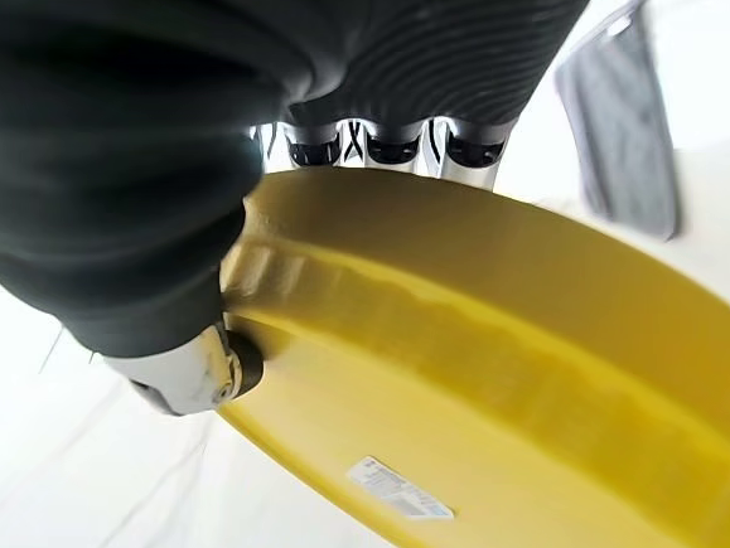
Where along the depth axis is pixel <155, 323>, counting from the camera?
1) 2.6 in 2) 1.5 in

1

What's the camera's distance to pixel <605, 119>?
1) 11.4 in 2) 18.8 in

2

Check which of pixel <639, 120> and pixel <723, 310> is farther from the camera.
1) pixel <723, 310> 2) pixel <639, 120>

2

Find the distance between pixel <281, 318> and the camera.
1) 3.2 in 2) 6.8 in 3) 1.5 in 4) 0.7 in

1

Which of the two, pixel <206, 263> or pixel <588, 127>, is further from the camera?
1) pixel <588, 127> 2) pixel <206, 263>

1

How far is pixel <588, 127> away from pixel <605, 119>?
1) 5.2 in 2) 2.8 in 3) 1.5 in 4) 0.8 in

2

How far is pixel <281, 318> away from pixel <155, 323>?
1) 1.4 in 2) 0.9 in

2

